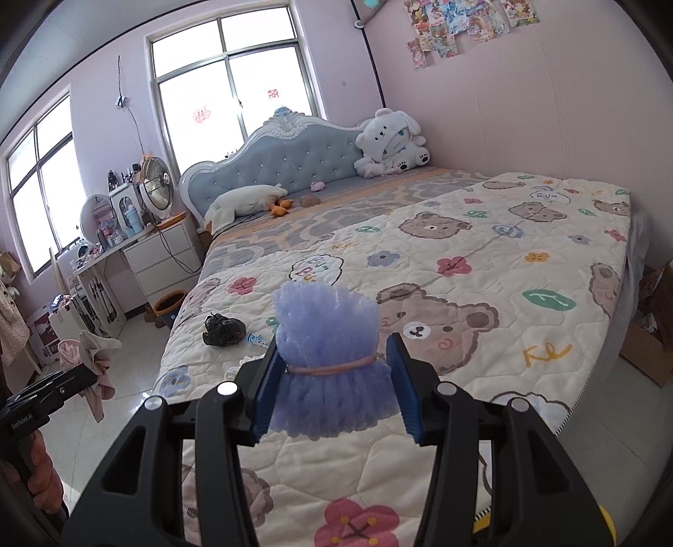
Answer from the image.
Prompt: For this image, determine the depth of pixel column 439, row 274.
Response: 51.9 cm

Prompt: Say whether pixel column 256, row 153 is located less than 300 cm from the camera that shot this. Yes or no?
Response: yes

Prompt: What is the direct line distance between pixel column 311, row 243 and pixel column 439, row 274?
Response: 46.9 cm

